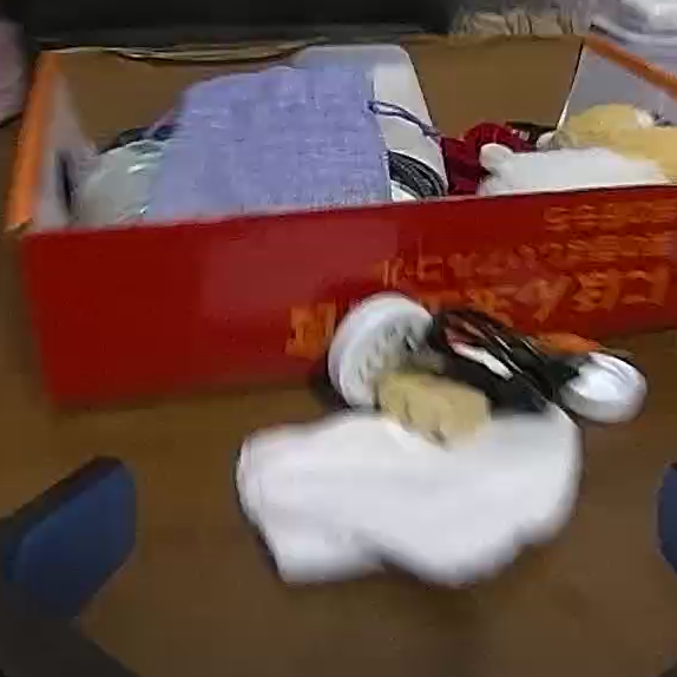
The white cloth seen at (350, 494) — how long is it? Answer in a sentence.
A ruler laid along the white cloth seen at (350, 494) would read about 3.9 in.
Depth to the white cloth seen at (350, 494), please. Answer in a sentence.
From the look of it, the white cloth seen at (350, 494) is 9.8 in from the camera.
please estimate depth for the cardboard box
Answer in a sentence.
Relative to the camera, the cardboard box sits at a depth of 11.3 in.
